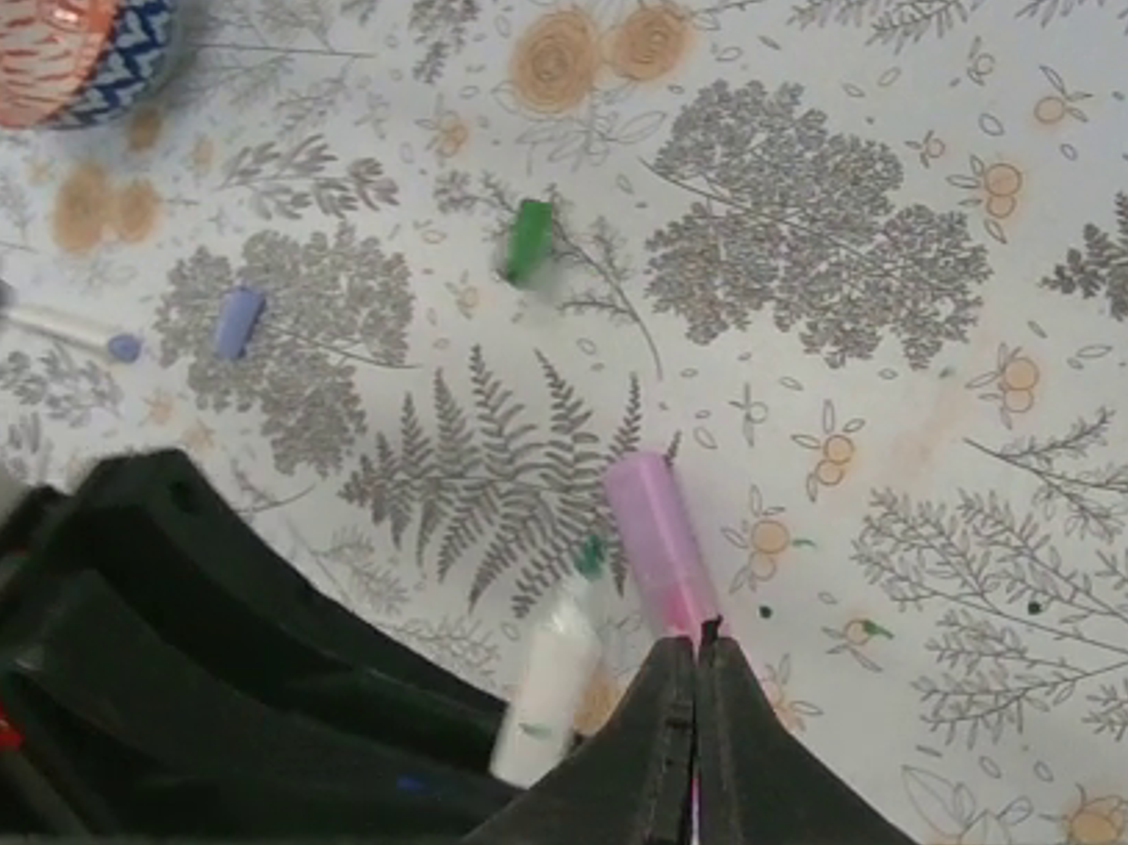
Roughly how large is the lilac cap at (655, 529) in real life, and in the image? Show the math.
True span ≈ 6.3 cm
Edge pixels: (630, 454), (691, 636)
Span in the image = √((691 - 630)² + (636 - 454)²) = 192 px
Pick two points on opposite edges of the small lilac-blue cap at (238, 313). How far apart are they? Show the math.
True span ≈ 3.3 cm
Edge pixels: (221, 358), (249, 288)
Span in the image = √((249 - 221)² + (358 - 288)²) = 75 px
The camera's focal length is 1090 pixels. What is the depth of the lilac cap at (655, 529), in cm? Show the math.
Depth = focal length × true span / span in the image = 1090 × 6.3 / 192 = 35.8 cm
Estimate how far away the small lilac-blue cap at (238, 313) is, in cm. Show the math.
Depth = focal length × true span / span in the image = 1090 × 3.3 / 75 = 48.0 cm
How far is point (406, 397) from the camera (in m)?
0.433
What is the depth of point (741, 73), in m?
0.371
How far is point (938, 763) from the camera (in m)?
0.333
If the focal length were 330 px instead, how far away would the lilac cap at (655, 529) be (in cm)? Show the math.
Depth = focal length × true span / span in the image = 330 × 6.3 / 192 = 10.8 cm
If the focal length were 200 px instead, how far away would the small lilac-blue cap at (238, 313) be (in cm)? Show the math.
Depth = focal length × true span / span in the image = 200 × 3.3 / 75 = 8.8 cm
